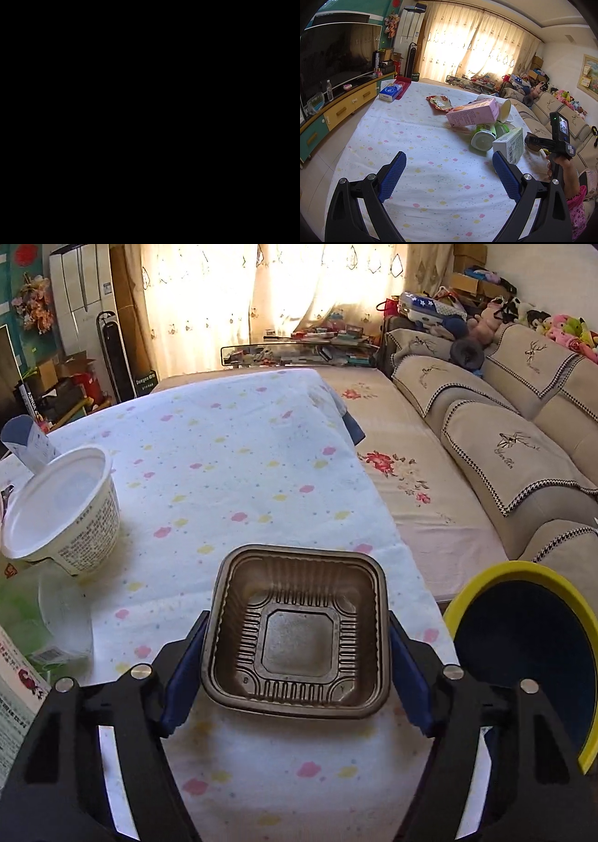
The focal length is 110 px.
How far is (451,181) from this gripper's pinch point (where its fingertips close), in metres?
0.080

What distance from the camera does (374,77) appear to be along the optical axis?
53.93 inches

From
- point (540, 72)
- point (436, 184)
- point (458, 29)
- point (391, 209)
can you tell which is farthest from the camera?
point (458, 29)

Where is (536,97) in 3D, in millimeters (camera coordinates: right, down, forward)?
(1892, -541, 1866)

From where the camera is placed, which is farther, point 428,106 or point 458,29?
point 458,29

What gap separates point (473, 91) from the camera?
246.4 centimetres

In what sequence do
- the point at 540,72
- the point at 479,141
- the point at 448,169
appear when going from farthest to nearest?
1. the point at 540,72
2. the point at 479,141
3. the point at 448,169

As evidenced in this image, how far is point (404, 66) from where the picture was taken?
2.123m

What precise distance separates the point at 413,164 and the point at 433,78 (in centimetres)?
290.5

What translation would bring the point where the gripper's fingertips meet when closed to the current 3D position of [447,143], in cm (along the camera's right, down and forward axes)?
(-0.1, 1.1, 11.8)

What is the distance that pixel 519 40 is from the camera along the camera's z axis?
191.0 cm

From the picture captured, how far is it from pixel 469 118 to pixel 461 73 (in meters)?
2.790

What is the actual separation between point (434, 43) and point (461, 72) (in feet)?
3.399

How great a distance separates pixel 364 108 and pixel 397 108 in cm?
148.2

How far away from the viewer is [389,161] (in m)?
0.177

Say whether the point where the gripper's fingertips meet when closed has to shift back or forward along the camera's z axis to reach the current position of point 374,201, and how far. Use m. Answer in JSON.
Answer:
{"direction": "back", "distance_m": 0.087}

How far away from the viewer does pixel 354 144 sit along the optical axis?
6.83 inches

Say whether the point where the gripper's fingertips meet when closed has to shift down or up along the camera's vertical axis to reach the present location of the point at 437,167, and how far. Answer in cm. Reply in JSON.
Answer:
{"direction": "down", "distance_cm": 4.5}

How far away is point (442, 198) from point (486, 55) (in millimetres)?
2979

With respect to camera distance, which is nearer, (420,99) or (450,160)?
(450,160)

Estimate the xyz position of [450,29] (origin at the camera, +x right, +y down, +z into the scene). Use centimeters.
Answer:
(4.9, -223.9, 207.3)

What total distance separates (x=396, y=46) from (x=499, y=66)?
2469 millimetres

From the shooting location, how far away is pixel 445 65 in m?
2.603

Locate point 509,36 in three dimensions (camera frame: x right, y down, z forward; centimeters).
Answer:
(153.2, -215.8, 192.0)

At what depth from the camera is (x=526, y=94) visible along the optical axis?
1.954 meters

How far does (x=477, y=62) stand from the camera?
249.7 cm

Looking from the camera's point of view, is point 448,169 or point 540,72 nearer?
point 448,169
